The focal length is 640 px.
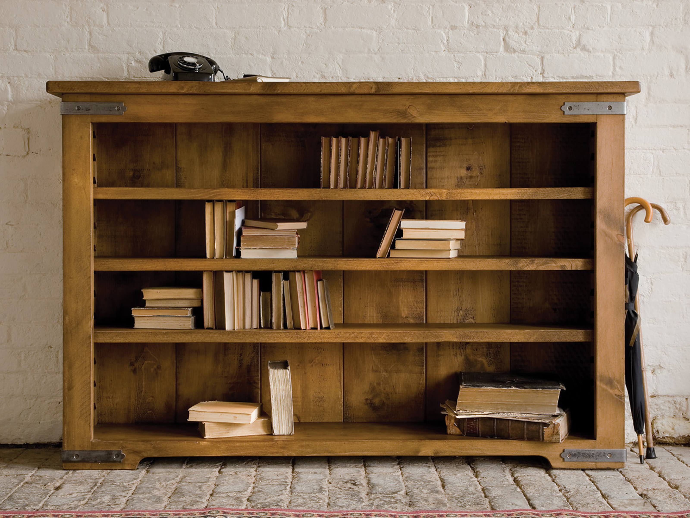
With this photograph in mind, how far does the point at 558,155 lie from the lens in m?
2.58

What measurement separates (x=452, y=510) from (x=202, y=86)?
165cm

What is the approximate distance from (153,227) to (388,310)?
1.01 metres

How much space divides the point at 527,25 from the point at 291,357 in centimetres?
166

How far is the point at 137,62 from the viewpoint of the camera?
8.55 ft

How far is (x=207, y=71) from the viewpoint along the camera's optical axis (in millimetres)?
2383

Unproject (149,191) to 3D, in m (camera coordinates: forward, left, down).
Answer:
(2.31, 0.70, -0.24)

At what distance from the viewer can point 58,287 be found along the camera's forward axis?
2641 millimetres

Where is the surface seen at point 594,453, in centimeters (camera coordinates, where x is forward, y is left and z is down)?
(234, -91, 70)

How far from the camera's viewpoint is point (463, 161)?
8.51 feet

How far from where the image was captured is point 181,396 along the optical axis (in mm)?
2609

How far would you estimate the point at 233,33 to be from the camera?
262 centimetres

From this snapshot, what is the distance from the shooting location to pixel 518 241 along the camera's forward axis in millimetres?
2600

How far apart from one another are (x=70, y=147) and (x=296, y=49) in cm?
96

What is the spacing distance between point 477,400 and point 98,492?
135 cm

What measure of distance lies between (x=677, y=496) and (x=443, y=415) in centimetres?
88

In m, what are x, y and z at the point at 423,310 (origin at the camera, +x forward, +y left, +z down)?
(2.62, -0.32, 0.21)

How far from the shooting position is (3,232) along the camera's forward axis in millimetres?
2625
